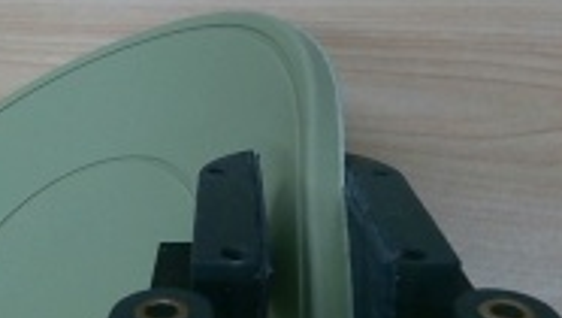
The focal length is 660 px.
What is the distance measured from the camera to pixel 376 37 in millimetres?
176

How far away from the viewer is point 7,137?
181mm

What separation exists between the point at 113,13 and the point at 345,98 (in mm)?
81

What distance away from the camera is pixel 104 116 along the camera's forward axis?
176 mm

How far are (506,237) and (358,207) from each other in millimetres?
66

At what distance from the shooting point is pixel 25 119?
0.183 m

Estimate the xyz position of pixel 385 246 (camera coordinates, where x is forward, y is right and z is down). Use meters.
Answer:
(0.082, 0.013, 0.011)

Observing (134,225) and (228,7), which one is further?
(228,7)

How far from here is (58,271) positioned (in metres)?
0.158

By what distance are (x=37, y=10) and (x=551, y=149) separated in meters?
0.159

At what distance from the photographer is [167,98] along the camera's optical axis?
0.563 ft

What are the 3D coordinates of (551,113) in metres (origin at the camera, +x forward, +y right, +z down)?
(0.156, 0.062, -0.010)

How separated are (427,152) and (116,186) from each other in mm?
77

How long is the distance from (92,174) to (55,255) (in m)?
0.023

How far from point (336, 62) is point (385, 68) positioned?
13 millimetres

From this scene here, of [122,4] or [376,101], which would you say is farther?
[122,4]

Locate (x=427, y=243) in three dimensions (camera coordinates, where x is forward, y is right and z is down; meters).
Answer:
(0.083, 0.018, 0.011)

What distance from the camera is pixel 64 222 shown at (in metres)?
0.164

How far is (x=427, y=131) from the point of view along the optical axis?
0.161 metres

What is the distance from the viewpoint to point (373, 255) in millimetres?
84
